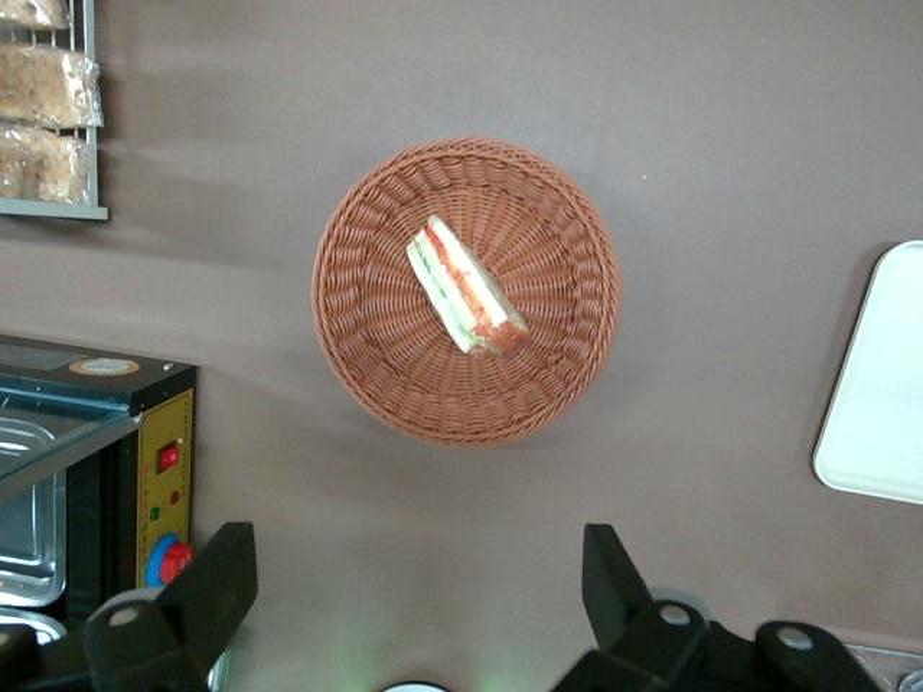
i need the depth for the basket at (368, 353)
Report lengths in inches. 22.9 in
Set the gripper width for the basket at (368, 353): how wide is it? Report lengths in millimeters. 290 mm
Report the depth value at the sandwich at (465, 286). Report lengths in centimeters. 48.0 cm
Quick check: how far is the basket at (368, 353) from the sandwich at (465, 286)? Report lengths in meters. 0.153 m
